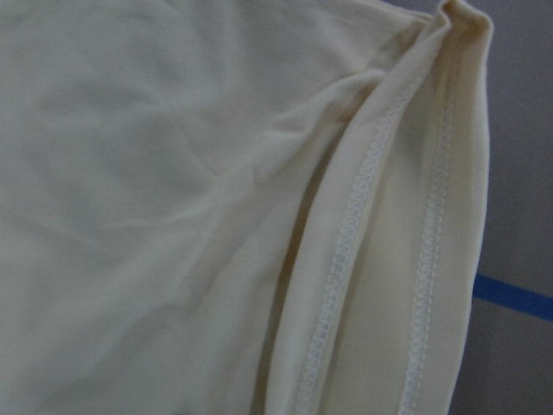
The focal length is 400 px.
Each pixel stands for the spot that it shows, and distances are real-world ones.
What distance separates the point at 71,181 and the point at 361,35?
0.14 m

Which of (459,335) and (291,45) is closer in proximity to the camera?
(459,335)

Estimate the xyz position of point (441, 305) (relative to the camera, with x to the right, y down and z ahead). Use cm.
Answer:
(6.5, 3.9, 15.8)

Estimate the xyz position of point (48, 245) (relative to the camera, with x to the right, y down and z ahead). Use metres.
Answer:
(-0.088, 0.015, 0.154)

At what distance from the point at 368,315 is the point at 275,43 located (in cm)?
12.3

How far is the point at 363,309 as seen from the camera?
161 millimetres

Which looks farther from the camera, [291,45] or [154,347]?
[291,45]

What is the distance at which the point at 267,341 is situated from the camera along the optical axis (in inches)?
6.20

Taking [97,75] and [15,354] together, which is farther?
[97,75]

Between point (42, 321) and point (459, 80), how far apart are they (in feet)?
0.62

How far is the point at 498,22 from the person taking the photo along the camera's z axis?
190mm

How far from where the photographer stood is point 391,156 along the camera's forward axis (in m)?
0.17

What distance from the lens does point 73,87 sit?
164 millimetres

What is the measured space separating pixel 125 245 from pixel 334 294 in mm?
83

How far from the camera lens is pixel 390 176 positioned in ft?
0.55

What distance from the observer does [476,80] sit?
0.16 meters

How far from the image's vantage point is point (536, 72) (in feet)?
0.62

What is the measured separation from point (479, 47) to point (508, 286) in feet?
0.34

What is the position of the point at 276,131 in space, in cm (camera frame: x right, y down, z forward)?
(0.0, -3.1, 16.5)

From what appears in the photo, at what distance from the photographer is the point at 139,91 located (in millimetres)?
168

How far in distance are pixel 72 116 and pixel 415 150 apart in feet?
0.47
